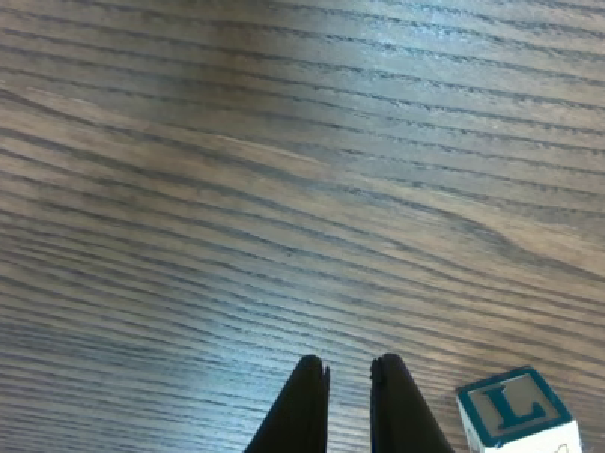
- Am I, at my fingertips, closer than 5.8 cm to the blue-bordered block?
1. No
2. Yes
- 1
